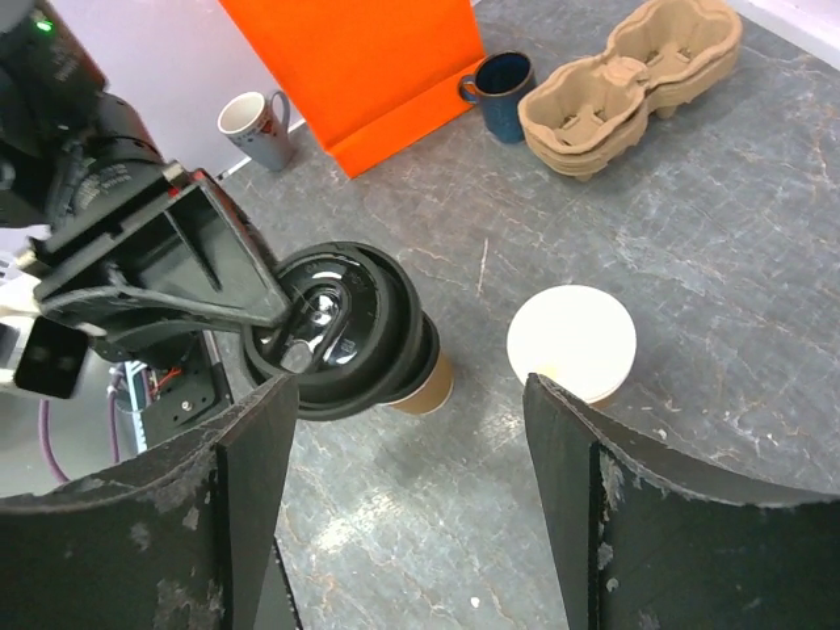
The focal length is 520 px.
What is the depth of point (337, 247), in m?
0.244
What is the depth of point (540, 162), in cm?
56.7
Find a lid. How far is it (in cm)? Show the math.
Location: (572, 334)
Opposite edges: (512, 321), (633, 358)
Apparent span = sqrt((633 - 512)**2 + (358 - 321)**2) = 127 px
Physical span ~ 8.8 cm
Depth = focal length * physical span / apparent span = 520 * 8.8 / 127 = 36.0 cm
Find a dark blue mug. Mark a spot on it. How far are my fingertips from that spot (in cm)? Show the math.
Where the fingertips would meet: pixel (411, 388), depth ~ 14.9 cm
Dark blue mug: pixel (503, 79), depth ~ 56.1 cm
Ahead = object depth - fingertip depth = 56.1 - 14.9 = 41.2 cm
Right of the fingertips ~ 9.6 cm
Down from the fingertips ~ -28.1 cm
Total distance = sqrt(ahead**2 + right**2 + down**2) = sqrt(41.2**2 + 9.6**2 + (-28.1)**2) = 50.8 cm
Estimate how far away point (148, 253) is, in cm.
25.2
